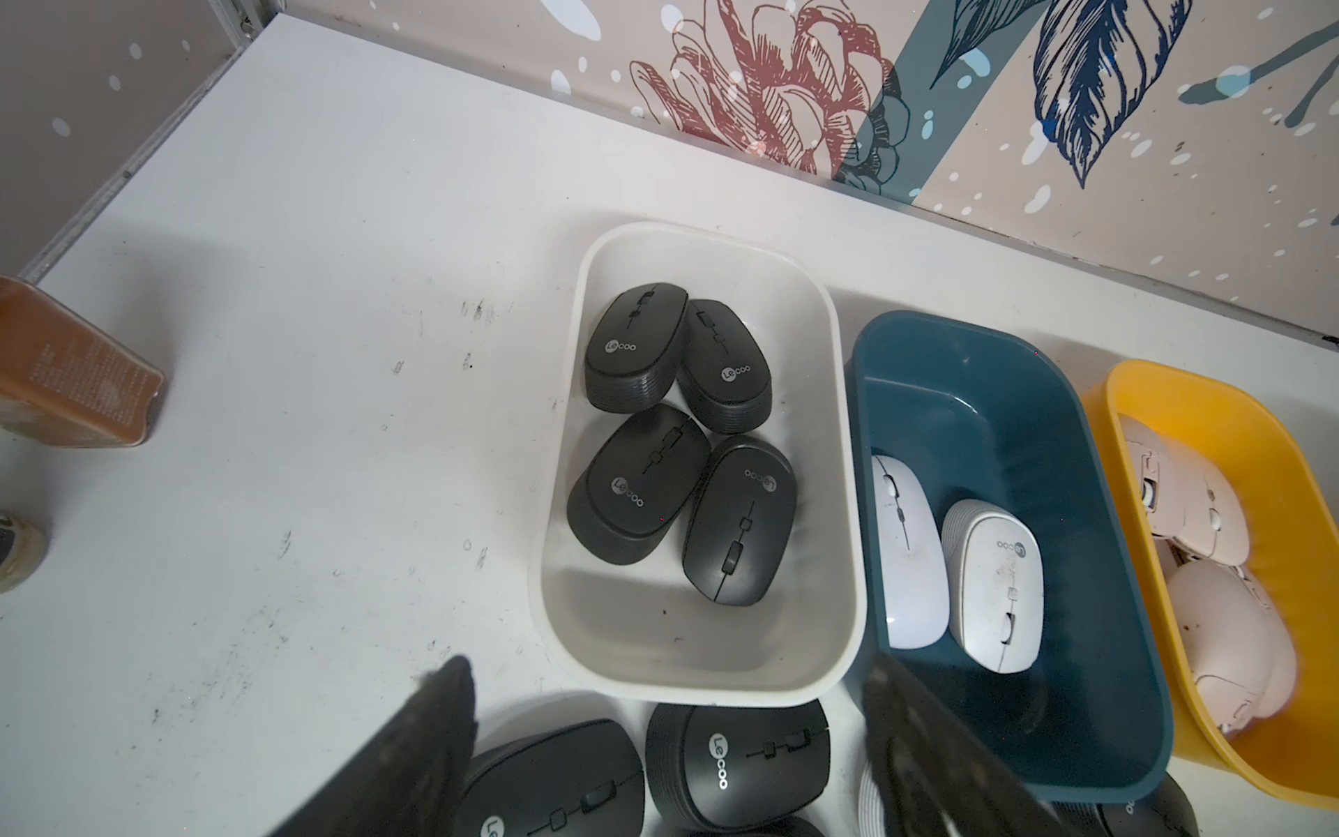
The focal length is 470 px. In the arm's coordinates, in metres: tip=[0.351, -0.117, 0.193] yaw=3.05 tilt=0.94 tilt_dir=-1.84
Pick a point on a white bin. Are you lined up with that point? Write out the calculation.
White bin: at (696, 243)
Going straight down, the gripper lands at: (601, 664)
Error right in the image ≈ 0.049 m
Error up in the image ≈ 0.229 m
Image right, in the arm's axes = (cos(yaw), sin(yaw)) = (cos(3.05), sin(3.05)) = (-0.996, 0.091)
Image up, in the arm's axes = (-sin(yaw), cos(yaw)) = (-0.091, -0.996)
Move = error right × image right + error up × image up = 0.049 × (-0.996, 0.091) + 0.229 × (-0.091, -0.996) = (-0.070, -0.224) m
New position = tip + move = (0.351, -0.117) + (-0.070, -0.224) = (0.281, -0.341) m
Length of the move = √((-0.070)² + (-0.224)²) = 0.235 m
Lined up (within 0.02 m)? 0.235 ≥ 0.02, so no
